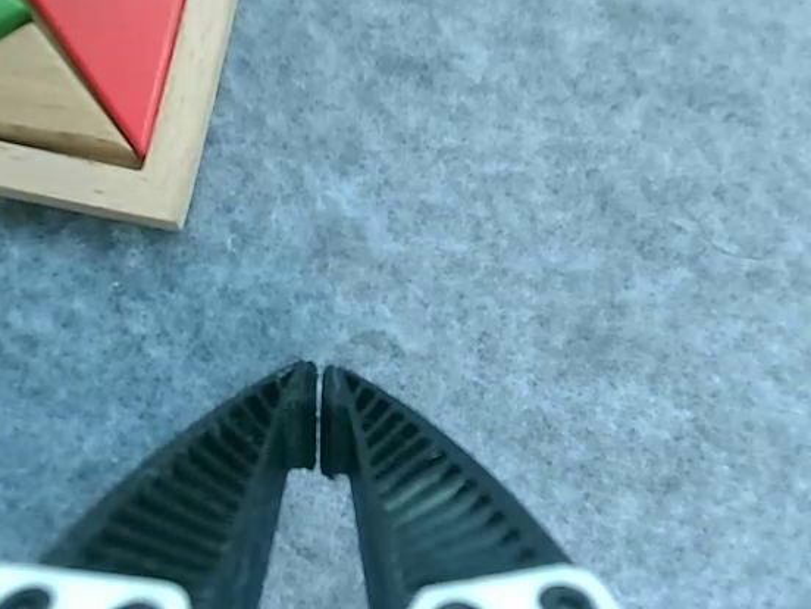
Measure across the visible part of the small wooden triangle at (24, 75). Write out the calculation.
Physical span ≈ 2.4 cm
Edge pixels: (11, 139), (35, 27)
Span in pixels = √((35 - 11)² + (139 - 27)²) = 115 px
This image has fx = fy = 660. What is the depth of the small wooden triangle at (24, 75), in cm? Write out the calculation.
Distance = focal length · physical span / span in pixels = 660 · 2.4 / 115 = 13.8 cm
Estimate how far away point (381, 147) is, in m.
0.153
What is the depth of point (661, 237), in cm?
15.9
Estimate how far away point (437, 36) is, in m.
0.161
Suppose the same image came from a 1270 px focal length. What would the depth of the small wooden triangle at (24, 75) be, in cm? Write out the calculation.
Distance = focal length · physical span / span in pixels = 1270 · 2.4 / 115 = 26.5 cm
